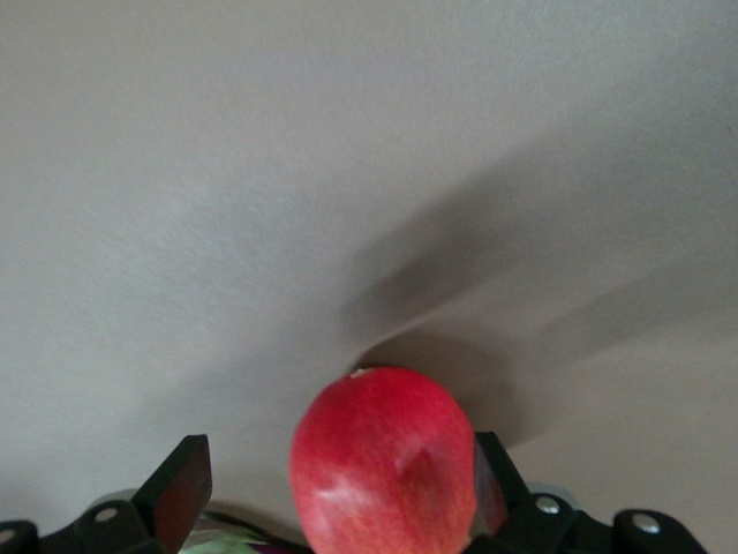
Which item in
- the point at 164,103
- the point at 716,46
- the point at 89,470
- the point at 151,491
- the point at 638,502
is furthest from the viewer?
the point at 89,470

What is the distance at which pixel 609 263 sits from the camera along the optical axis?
0.555 ft

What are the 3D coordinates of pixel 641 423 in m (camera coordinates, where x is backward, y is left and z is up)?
(-0.190, -0.116, -0.062)

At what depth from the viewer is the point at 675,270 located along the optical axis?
165mm

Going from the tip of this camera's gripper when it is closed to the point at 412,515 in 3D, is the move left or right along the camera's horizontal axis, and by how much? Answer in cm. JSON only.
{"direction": "right", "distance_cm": 2.4}

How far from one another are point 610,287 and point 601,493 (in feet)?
0.34

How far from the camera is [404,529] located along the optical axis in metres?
0.14

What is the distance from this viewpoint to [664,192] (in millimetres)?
157

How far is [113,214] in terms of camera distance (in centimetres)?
20.1

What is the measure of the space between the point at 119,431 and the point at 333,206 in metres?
0.19

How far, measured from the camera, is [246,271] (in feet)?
0.65

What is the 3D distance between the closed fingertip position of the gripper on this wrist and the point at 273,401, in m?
0.07

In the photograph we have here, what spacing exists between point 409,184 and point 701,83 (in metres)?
0.10

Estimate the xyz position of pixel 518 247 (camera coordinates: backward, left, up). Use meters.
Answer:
(-0.173, -0.057, 0.012)

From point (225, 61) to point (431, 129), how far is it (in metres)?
0.08

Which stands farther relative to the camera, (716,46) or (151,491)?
(716,46)

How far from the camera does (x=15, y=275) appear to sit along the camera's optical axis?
8.88 inches

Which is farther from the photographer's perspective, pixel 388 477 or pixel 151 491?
pixel 388 477

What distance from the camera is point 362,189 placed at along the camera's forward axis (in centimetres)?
17.6

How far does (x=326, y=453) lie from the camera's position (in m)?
0.15

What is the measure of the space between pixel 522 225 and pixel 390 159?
5.6cm

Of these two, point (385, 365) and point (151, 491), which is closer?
point (151, 491)

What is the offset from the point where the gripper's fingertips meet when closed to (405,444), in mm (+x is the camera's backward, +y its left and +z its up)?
(12, -22, 3)

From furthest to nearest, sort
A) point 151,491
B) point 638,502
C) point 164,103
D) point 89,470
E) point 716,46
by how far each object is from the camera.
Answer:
point 89,470
point 638,502
point 164,103
point 716,46
point 151,491

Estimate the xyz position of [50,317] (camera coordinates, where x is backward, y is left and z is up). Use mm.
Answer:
(-232, 169, -21)

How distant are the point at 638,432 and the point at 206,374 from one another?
0.20 meters

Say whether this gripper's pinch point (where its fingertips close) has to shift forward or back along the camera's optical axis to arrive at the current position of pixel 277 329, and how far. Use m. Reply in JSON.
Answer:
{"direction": "forward", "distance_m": 0.043}
